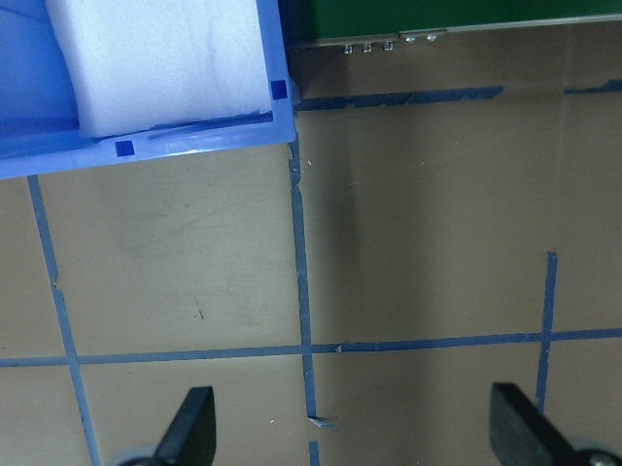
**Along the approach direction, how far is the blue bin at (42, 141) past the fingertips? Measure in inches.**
7.0 inches

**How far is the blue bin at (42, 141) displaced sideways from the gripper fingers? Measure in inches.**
left: 8.3 inches

